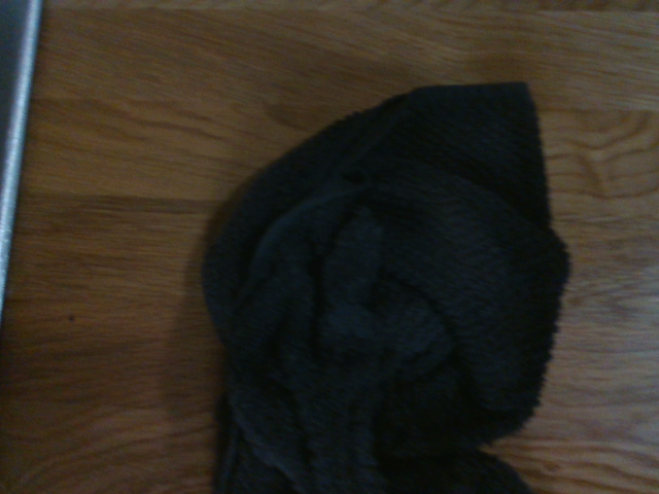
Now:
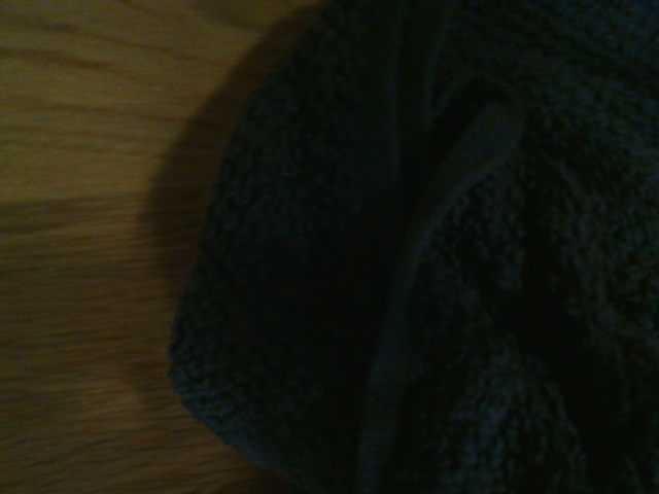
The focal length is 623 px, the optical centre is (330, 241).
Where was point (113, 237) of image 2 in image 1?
[212, 221]
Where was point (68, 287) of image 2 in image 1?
[187, 243]
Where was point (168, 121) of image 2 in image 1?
[248, 168]
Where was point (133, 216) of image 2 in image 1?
[223, 212]
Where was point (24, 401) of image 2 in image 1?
[156, 297]
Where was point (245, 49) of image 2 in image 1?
[291, 137]
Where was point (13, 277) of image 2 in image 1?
[162, 235]
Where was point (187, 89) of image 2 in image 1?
[260, 153]
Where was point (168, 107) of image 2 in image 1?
[249, 161]
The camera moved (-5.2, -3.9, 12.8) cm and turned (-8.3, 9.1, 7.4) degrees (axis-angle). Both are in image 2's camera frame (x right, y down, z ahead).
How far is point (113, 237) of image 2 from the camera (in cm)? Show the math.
Same point in image 1: (212, 221)
Lens distortion: small
Without the rotation = (212, 221) rotated by (8.3, -9.1, -7.4) degrees = (95, 150)
Shift in y = 150 − 237 = -87 px
Pixels from centre = 150 − 241 = -91 px
Depth = (focal length × move down − pixels from centre × move ahead) / shift = (623 × (-3.9) − (-91) × 12.8) / (-87) = (-2429.7 − (-1164.8)) / (-87) = -1264.9 / (-87) = 14.5 cm
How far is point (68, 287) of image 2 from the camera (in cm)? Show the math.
Same point in image 1: (187, 243)
Lens distortion: small
Without the rotation = (187, 243) rotated by (8.3, -9.1, -7.4) degrees = (72, 176)
Shift in y = 176 − 287 = -111 px
Pixels from centre = 176 − 241 = -65 px
Depth = (focal length × move down − pixels from centre × move ahead) / shift = (623 × (-3.9) − (-65) × 12.8) / (-111) = (-2429.7 − (-832)) / (-111) = -1597.7 / (-111) = 14.4 cm
